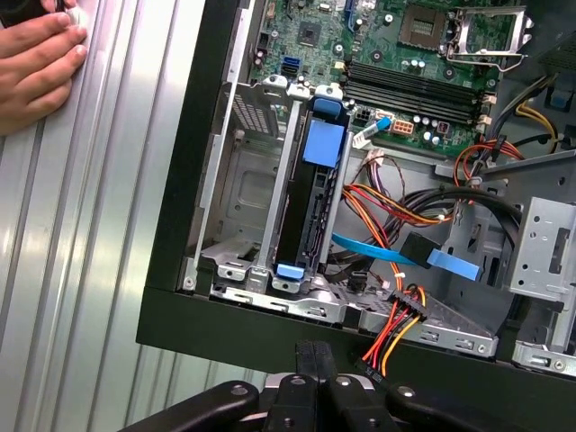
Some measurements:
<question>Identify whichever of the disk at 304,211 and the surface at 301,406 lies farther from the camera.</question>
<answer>The disk at 304,211, I'd say.</answer>
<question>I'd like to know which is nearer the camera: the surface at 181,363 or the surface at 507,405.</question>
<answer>It looks like the surface at 507,405 is nearer.</answer>
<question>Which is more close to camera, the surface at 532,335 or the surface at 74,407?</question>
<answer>the surface at 532,335</answer>
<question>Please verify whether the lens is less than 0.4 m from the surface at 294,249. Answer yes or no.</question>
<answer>yes</answer>
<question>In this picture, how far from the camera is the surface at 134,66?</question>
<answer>The camera is 0.378 m from the surface at 134,66.</answer>
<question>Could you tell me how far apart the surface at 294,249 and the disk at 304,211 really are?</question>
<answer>My estimate is 0.025 m.</answer>
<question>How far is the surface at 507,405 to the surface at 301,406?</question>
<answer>Somewhere around 0.181 m.</answer>
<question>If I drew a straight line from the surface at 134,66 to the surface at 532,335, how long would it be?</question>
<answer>Around 0.432 m.</answer>
